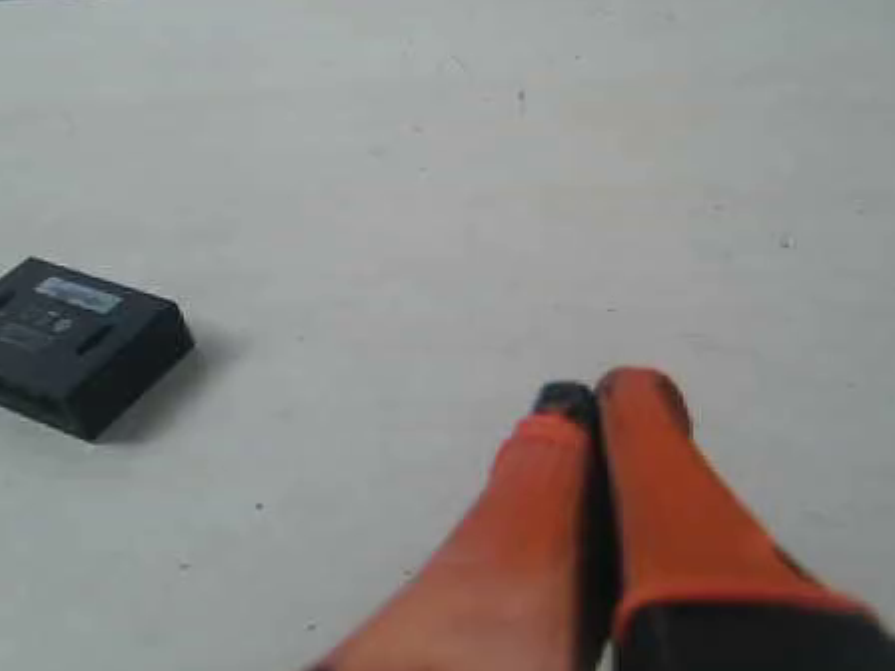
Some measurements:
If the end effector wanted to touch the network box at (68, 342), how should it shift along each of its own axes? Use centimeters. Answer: 18.9 to the left, 10.5 down and 22.3 forward
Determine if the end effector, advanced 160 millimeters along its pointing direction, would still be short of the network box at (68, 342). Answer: Yes.
